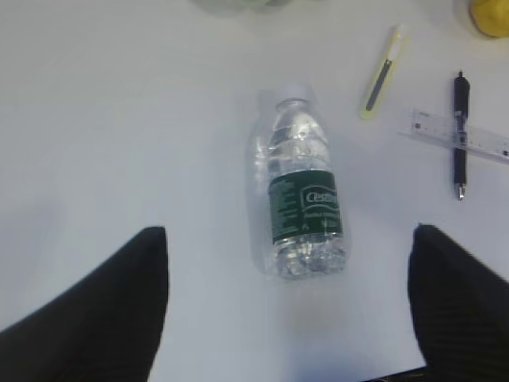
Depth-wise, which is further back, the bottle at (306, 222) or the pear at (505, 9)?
pear
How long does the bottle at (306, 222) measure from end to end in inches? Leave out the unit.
6.7
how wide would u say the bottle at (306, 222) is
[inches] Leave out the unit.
2.2
